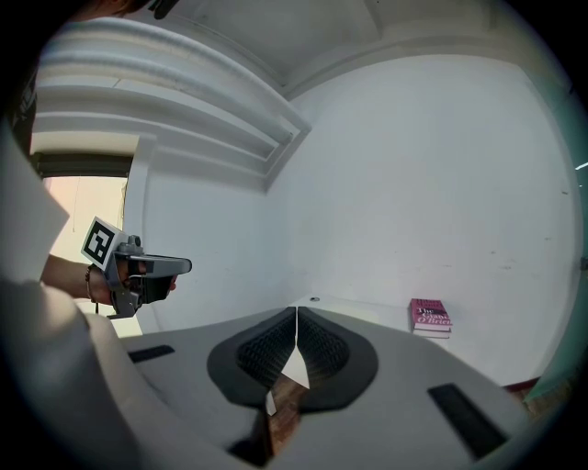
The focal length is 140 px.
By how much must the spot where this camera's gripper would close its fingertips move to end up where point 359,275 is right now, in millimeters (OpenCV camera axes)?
(398, 192, 682)

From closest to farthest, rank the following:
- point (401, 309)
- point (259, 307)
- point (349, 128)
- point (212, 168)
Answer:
point (401, 309)
point (349, 128)
point (212, 168)
point (259, 307)

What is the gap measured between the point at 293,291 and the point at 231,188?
3.185 ft

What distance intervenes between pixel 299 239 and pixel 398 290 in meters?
0.734

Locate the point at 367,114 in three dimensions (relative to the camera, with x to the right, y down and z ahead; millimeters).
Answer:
(479, -816, 694)

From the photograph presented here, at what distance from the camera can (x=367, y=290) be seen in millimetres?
757

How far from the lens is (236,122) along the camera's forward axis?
0.849m

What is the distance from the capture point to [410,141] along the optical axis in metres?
0.568

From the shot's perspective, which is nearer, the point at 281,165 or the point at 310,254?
the point at 310,254

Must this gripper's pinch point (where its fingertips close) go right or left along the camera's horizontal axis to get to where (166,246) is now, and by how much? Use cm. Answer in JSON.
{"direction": "left", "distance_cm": 76.2}

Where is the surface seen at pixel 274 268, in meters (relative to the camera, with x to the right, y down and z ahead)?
(-0.192, 0.296, 1.226)

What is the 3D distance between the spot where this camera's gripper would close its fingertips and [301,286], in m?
1.007

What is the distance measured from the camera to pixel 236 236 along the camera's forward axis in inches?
40.83

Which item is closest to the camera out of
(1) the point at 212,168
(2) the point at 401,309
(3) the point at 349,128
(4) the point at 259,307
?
(2) the point at 401,309

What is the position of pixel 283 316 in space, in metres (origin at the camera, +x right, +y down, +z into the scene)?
(-0.008, 0.055, 0.087)

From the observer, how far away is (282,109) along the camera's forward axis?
74.8 centimetres

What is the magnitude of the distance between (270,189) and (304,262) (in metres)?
0.732

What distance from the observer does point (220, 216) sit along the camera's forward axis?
0.944m

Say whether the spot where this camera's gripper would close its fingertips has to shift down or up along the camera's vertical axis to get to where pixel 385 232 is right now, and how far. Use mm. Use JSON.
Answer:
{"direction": "up", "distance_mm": 70}

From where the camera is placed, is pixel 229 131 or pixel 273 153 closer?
pixel 229 131

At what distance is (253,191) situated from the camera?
117.0 cm

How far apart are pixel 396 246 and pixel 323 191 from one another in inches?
22.54

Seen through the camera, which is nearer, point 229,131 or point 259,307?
point 229,131

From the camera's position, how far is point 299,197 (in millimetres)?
1046

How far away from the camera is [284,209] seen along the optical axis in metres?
1.145

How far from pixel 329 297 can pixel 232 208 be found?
962mm

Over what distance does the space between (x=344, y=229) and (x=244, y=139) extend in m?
1.110
